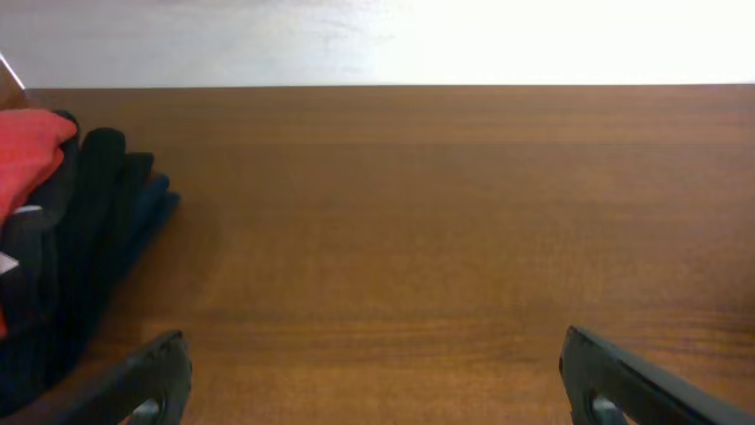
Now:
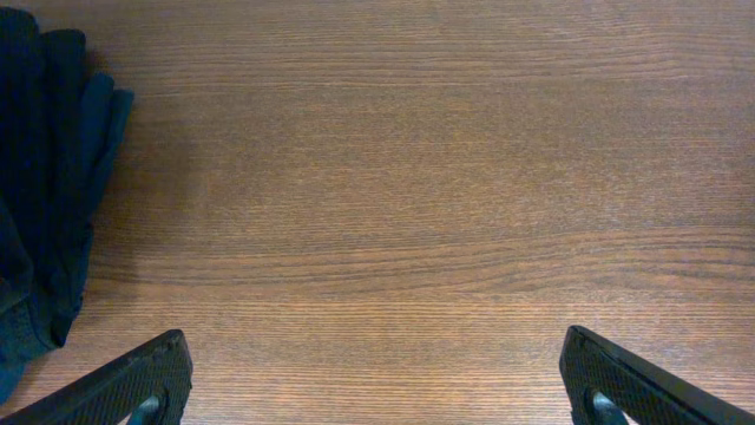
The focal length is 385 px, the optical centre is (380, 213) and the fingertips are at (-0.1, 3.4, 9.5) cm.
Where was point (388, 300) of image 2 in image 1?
[387, 368]
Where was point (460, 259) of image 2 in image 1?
[457, 331]
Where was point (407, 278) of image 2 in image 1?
[406, 347]
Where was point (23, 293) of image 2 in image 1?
[39, 322]
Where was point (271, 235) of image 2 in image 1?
[279, 307]
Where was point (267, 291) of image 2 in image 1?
[267, 356]
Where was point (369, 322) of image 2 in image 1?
[368, 390]
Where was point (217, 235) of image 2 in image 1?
[228, 305]
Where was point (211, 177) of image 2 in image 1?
[231, 260]
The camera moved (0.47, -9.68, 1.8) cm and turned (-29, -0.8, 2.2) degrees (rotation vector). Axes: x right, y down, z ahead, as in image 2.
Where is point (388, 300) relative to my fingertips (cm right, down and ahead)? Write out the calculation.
Match in image 1: (387, 368)
Lens distortion: small
Corrected for the turn = (387, 368) rotated by (29, 0.8, -2.2) degrees = (394, 165)
Shift in y = 165 - 300 = -135 px
Pixels from centre = 165 - 213 = -48 px
Depth = (focal length * move down - pixels from centre * move ahead) / shift = (385 * (-9.68) - (-48) * 1.8) / (-135) = (-3726.8 - (-86.4)) / (-135) = -3640.4 / (-135) = 27.0 cm
Right of the camera = (x - centre x) * depth / focal length = (388 - 380) * 27.0 / 385 = 0.6 cm
Down from the camera = (y - centre y) * depth / focal length = (300 - 213) * 27.0 / 385 = 6.1 cm
From the fingertips = (right, down, depth) - fingertips = (0.6, 6.1, 27.0) - (-0.1, 3.4, 9.5) = (0.7, 2.7, 17.5) cm
Between the fingers? no
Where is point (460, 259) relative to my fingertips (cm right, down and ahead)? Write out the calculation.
Match in image 1: (457, 331)
Lens distortion: small
Corrected for the turn = (457, 331) rotated by (29, 0.8, -2.2) degrees = (462, 128)
Shift in y = 128 - 259 = -131 px
Pixels from centre = 128 - 213 = -85 px
Depth = (focal length * move down - pixels from centre * move ahead) / shift = (385 * (-9.68) - (-85) * 1.8) / (-131) = (-3726.8 - (-153)) / (-131) = -3573.8 / (-131) = 27.3 cm
Right of the camera = (x - centre x) * depth / focal length = (460 - 380) * 27.3 / 385 = 5.7 cm
Down from the camera = (y - centre y) * depth / focal length = (259 - 213) * 27.3 / 385 = 3.3 cm
From the fingertips = (right, down, depth) - fingertips = (5.7, 3.3, 27.3) - (-0.1, 3.4, 9.5) = (5.8, -0.1, 17.8) cm
Between the fingers? no
